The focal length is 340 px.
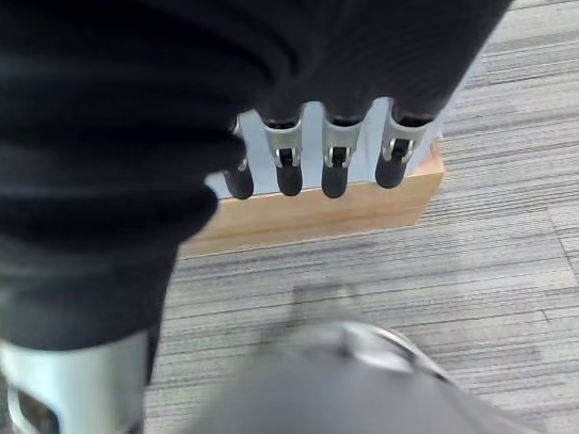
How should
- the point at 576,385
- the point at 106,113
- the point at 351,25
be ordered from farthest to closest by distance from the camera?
the point at 576,385
the point at 351,25
the point at 106,113

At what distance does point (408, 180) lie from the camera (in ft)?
1.429

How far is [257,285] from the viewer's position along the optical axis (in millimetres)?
605

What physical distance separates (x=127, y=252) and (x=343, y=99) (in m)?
0.078

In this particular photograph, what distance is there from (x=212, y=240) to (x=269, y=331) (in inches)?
7.61

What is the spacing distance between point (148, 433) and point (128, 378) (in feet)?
2.017

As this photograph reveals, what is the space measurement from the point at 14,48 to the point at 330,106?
87 mm

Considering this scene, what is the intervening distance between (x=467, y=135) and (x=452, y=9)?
63.5 centimetres

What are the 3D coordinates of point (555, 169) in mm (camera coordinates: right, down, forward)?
(447, -81, 573)

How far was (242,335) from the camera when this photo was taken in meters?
0.577

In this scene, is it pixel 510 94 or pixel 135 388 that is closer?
pixel 135 388

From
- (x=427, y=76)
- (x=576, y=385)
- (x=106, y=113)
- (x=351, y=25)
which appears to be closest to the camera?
(x=106, y=113)

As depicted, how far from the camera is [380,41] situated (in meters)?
0.078

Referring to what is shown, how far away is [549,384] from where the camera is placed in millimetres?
465

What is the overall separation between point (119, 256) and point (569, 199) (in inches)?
27.20

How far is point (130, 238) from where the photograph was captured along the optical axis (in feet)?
0.197

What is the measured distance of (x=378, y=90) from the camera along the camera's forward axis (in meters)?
0.100

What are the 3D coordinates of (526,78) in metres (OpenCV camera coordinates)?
(0.444, -0.260, 0.642)

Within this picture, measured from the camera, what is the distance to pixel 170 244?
0.072m

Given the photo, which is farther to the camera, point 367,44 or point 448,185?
point 448,185

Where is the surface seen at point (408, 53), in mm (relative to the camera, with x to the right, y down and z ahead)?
(29, -39, 83)

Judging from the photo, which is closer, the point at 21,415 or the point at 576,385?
the point at 21,415

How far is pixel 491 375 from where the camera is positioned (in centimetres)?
48.3
